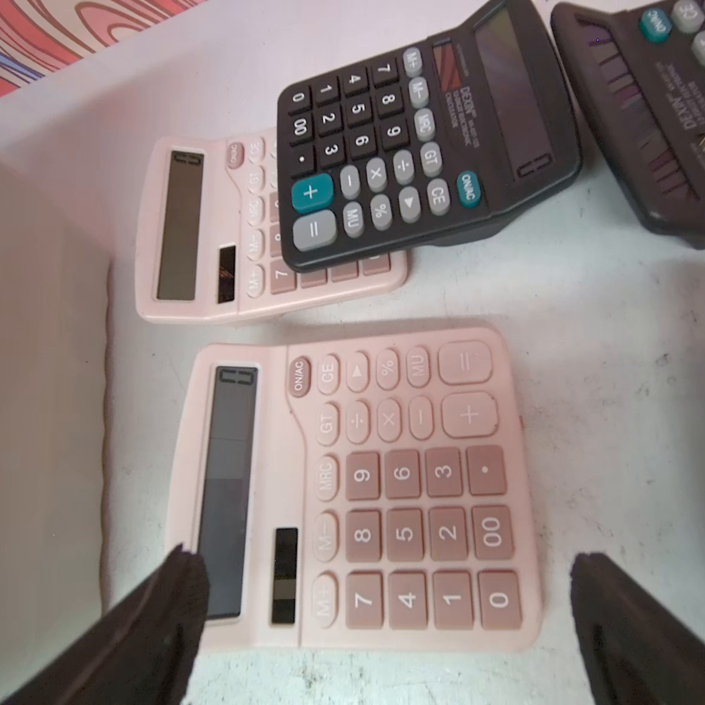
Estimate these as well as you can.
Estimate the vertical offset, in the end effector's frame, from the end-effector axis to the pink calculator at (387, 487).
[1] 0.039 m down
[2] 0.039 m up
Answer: 1
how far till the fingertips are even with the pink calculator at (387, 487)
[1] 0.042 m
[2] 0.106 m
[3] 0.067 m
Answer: 3
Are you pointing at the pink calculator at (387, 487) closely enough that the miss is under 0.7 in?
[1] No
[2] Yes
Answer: 1
